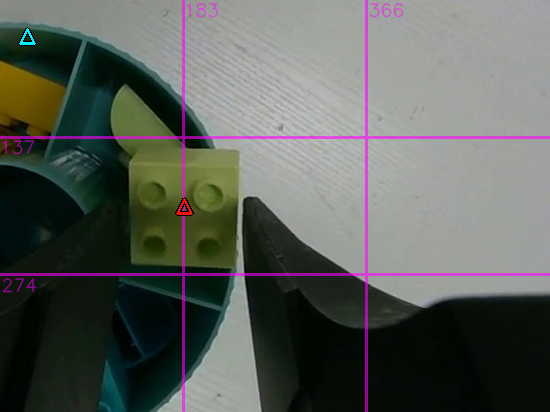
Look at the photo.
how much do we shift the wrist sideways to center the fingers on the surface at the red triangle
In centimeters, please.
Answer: 0.1 cm right
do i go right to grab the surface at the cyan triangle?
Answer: No
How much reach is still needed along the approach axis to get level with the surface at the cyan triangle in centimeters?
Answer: 6.1 cm
